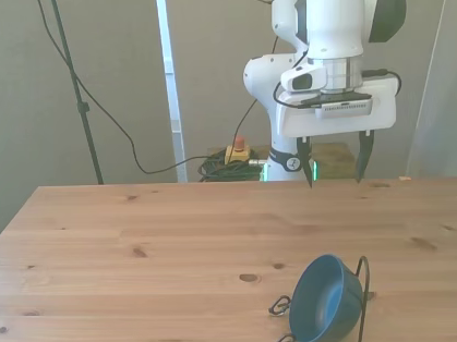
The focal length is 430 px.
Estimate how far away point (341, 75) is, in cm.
64.7
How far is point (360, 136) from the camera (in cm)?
72.5
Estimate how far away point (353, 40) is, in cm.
63.2
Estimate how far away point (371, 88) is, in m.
0.681
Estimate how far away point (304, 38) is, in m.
0.692
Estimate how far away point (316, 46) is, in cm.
64.7
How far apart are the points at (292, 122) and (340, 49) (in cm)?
13.3
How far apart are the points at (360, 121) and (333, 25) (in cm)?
16.3
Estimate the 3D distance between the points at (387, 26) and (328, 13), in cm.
14.0
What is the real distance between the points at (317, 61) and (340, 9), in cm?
7.7
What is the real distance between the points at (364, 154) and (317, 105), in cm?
12.5
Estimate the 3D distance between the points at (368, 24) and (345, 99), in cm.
12.7
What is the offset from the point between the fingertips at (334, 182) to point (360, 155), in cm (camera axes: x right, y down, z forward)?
3.6, -4.5, -3.6
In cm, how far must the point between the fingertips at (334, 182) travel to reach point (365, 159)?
6.8
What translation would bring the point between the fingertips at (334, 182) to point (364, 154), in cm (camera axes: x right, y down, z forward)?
4.4, -4.6, -3.7
